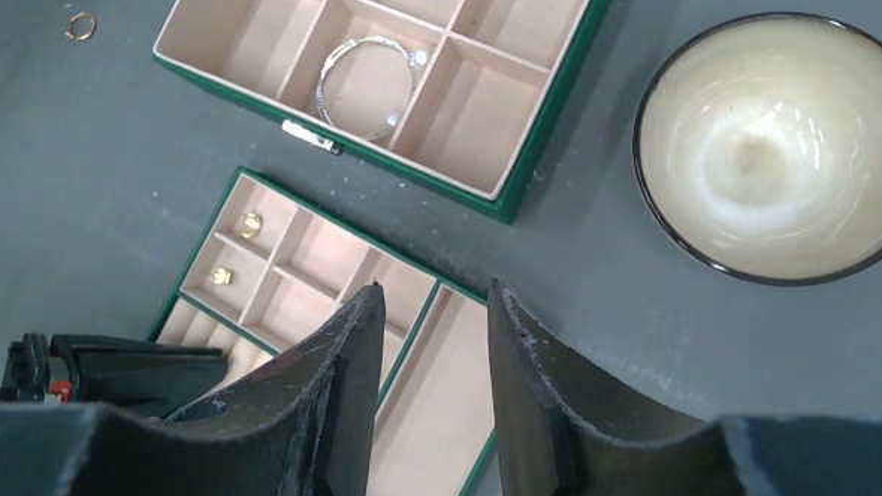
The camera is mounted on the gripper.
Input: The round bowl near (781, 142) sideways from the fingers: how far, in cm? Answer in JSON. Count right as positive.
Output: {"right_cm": 18.3}
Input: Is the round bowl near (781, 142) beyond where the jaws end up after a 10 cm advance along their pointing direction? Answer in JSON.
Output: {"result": true}
